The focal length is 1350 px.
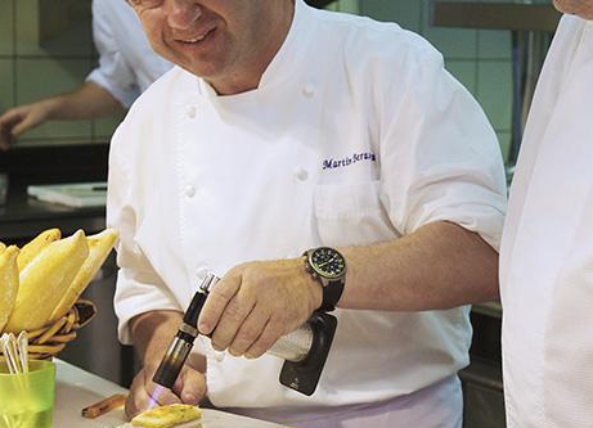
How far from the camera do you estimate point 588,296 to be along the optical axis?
136 centimetres

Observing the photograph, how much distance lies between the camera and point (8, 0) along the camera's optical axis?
3.99 meters

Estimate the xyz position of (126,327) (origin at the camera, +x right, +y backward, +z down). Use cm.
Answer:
(-26, -207, 17)

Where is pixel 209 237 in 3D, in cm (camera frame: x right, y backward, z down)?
(-13, -196, 3)

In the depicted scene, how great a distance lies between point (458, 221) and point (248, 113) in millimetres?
369

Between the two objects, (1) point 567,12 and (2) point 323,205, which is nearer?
(1) point 567,12

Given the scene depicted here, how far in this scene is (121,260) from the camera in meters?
2.10

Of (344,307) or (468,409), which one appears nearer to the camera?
(344,307)

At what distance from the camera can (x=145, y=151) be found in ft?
6.82

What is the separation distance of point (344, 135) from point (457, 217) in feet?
0.76

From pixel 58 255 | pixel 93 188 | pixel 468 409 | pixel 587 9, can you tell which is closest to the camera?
pixel 587 9

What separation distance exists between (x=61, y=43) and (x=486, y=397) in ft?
6.42

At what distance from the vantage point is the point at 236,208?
1.95 meters

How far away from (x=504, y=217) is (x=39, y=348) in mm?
613

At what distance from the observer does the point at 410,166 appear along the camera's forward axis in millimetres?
1862

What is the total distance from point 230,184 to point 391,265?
314 millimetres

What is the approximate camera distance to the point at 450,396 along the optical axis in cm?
202

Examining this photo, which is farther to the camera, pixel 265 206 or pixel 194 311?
pixel 265 206

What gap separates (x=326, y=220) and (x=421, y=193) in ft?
0.48

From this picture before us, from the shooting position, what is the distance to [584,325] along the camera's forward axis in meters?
1.37

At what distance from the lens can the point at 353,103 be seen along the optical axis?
1941 mm

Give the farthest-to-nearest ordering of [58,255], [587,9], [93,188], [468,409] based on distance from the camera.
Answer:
1. [93,188]
2. [468,409]
3. [58,255]
4. [587,9]

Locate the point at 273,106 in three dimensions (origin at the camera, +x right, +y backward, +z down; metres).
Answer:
(-0.03, -1.96, -0.16)
